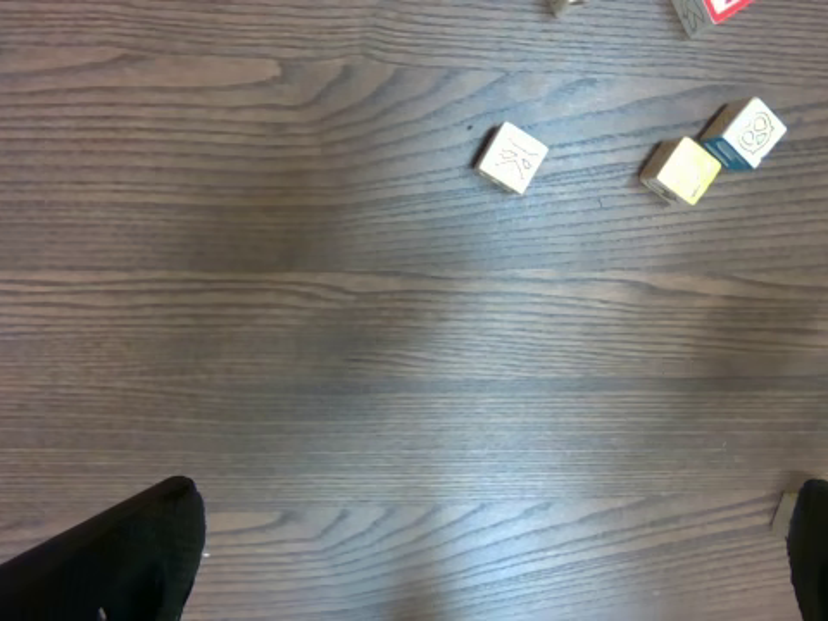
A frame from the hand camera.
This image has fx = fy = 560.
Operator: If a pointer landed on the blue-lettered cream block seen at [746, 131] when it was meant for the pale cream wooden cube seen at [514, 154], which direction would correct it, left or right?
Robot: Left.
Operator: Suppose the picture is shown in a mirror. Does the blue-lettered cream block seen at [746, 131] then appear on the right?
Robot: No.
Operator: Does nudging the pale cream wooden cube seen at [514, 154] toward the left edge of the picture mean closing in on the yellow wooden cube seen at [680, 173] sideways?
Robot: No.
